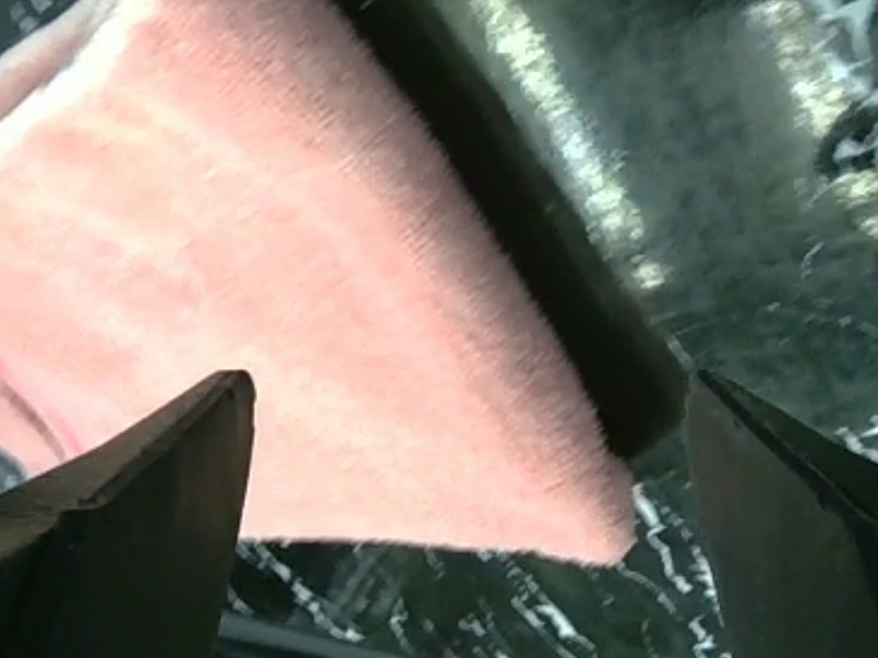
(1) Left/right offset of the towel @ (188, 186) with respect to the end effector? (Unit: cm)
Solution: 6.6cm to the left.
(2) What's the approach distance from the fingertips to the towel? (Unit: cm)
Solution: About 7.8cm.
